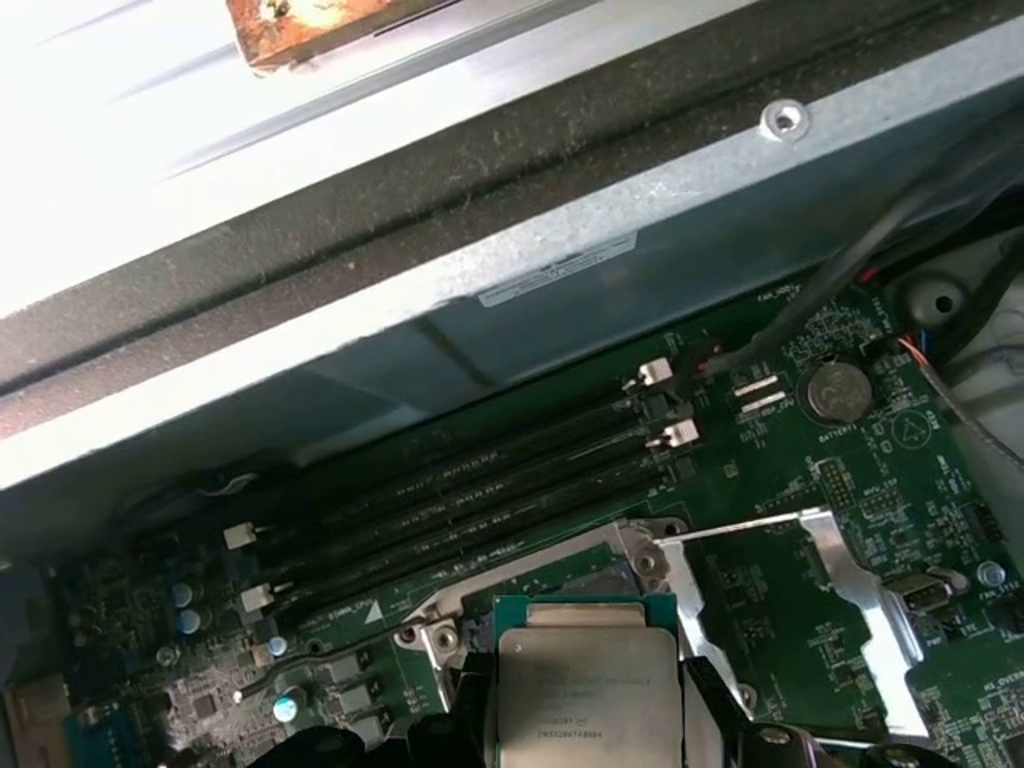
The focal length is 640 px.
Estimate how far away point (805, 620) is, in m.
0.202
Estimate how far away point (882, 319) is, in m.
0.211
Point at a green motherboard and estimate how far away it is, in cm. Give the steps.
Pixel: (250, 624)
Edges: (181, 525), (997, 525)
Size in the image = 997 - 181 = 816 px
Real size ~ 26.8 cm
Depth = focal length * real size / size in the image = 640 * 26.8 / 816 = 21.0 cm
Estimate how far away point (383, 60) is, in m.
0.256
